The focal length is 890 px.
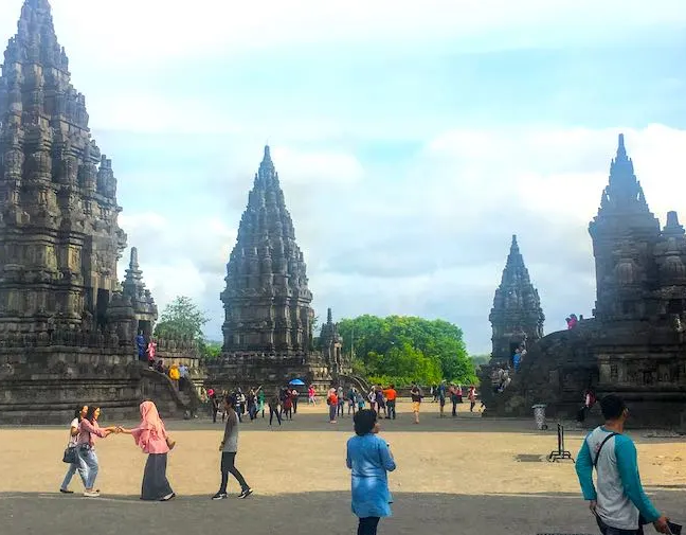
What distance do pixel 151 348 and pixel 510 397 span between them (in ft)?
64.0

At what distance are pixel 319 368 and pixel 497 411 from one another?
30436 mm

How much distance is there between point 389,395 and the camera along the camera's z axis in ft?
114

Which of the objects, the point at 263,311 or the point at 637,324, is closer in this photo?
the point at 637,324

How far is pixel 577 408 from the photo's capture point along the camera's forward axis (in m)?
28.0

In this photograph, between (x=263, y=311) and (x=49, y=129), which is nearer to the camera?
(x=49, y=129)

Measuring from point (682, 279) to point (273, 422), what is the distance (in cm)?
1616

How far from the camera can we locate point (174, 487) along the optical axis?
1330cm

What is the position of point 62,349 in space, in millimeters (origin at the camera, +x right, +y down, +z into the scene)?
(-11084, 3226, 34841)

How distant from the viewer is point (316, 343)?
73072 millimetres

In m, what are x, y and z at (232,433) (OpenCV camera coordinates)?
(-1.53, 2.29, 12.20)

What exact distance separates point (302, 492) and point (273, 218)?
57.6m

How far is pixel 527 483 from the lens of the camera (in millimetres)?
13200

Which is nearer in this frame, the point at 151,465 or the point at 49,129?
the point at 151,465

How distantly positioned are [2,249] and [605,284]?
86.4 feet

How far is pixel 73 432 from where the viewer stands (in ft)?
41.6

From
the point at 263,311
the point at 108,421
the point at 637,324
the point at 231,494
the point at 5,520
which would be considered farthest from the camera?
the point at 263,311

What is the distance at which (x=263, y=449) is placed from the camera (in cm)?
1990

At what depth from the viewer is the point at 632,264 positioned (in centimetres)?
2600

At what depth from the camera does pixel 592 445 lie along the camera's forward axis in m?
6.14

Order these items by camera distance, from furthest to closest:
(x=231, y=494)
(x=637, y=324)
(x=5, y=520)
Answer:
(x=637, y=324) > (x=231, y=494) > (x=5, y=520)

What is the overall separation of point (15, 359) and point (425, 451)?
2139cm

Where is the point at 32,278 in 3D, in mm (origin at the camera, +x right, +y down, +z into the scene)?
(-14102, 482, 39921)
